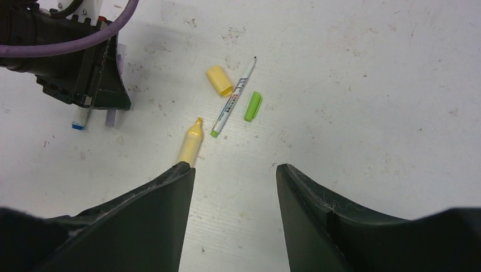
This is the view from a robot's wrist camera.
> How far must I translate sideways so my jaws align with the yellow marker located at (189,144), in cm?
left by 6 cm
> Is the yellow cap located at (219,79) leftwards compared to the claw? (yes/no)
yes
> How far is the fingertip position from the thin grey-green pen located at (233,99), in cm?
21 cm
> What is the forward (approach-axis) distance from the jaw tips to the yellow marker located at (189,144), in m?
0.13 m
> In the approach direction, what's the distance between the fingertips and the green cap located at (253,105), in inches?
7 in
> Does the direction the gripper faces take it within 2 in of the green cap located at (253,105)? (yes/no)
no
